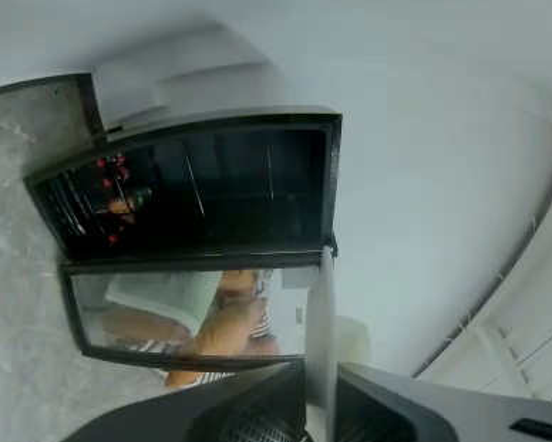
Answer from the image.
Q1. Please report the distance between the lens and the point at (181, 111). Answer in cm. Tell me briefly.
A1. Maybe 83.6 cm.

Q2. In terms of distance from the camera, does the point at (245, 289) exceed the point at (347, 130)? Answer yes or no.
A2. Yes.

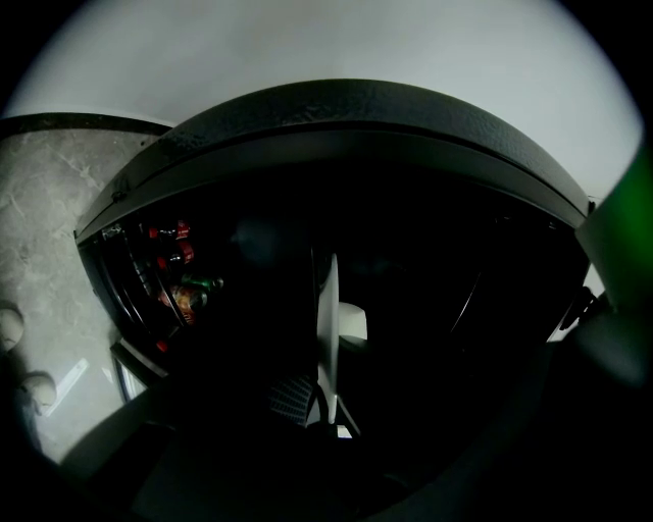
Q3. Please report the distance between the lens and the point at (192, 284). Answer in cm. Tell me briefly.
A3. Maybe 31.8 cm.

